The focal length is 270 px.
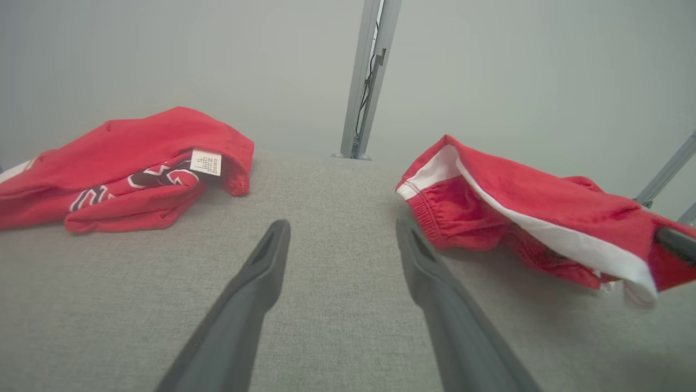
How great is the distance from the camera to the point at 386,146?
2.362 ft

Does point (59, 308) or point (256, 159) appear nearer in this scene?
point (59, 308)

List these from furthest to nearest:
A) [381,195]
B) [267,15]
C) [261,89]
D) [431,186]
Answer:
1. [261,89]
2. [267,15]
3. [381,195]
4. [431,186]

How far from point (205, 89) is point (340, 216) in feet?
1.672

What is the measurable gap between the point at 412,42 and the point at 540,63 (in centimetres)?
30.9

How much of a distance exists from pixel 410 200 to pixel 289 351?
0.162 metres

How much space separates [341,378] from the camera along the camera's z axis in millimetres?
160

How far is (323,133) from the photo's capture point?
0.680 m

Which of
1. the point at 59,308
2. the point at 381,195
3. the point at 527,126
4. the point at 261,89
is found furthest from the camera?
the point at 527,126

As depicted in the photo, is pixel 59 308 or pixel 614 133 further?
pixel 614 133

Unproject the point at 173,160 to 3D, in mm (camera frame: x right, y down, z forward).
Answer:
(-154, -25, 237)

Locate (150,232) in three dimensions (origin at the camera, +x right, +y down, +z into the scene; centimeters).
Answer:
(-16.7, 3.7, 22.5)

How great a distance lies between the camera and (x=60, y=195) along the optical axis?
8.39 inches

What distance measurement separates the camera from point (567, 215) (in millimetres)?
183

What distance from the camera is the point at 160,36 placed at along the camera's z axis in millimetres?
529

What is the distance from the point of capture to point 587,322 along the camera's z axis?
8.65 inches

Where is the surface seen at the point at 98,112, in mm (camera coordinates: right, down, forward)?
(-581, -179, 605)

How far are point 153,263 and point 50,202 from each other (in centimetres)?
10.7

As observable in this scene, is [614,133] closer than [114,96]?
No

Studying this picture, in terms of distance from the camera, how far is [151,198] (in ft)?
0.717

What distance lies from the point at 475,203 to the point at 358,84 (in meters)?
0.464

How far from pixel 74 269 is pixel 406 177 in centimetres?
28.4

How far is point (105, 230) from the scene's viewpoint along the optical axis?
0.710ft
